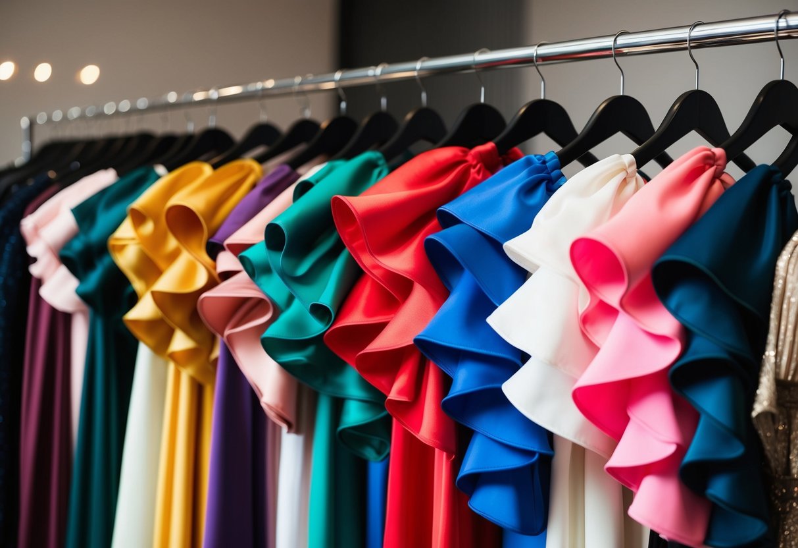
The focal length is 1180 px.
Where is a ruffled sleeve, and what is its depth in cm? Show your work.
Location: (482, 351)
Endpoints: (485, 181), (504, 536)
Size in pixels = sqrt((504 - 485)^2 + (536 - 181)^2) = 356 px
Physical size: about 38.8 cm
Depth = focal length * physical size / size in pixels = 1180 * 38.8 / 356 = 128.6 cm
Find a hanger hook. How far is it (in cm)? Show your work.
Location: (776, 39)
Endpoints: (779, 11), (781, 79)
Size in pixels = sqrt((781 - 779)^2 + (79 - 11)^2) = 68 px
Physical size: about 7.4 cm
Depth = focal length * physical size / size in pixels = 1180 * 7.4 / 68 = 128.4 cm
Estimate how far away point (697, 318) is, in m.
1.123
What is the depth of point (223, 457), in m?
1.562
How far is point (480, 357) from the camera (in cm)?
128.8
